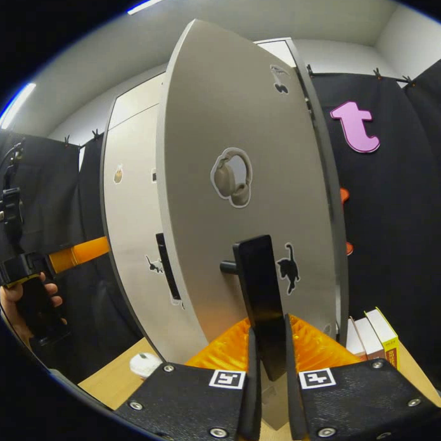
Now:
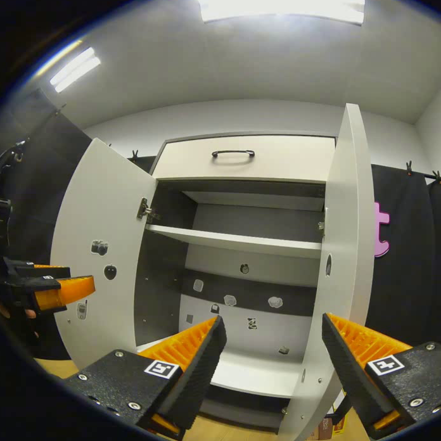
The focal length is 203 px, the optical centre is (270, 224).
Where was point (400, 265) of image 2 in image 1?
[397, 159]
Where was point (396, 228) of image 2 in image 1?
[382, 125]
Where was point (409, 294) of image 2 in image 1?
[414, 192]
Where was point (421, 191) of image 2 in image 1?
[397, 93]
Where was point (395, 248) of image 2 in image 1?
[385, 142]
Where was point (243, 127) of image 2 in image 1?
hidden
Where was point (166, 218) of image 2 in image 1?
hidden
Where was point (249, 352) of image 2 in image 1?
hidden
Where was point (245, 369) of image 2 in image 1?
hidden
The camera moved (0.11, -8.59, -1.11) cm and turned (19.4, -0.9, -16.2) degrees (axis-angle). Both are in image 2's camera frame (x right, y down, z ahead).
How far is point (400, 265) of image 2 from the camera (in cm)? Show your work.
In image 1: (397, 159)
Lens distortion: too large to triangulate
Depth by eye ≈ 67.8 cm
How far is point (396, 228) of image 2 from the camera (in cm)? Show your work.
In image 1: (382, 125)
Lens distortion: too large to triangulate
Depth by eye ≈ 72.0 cm
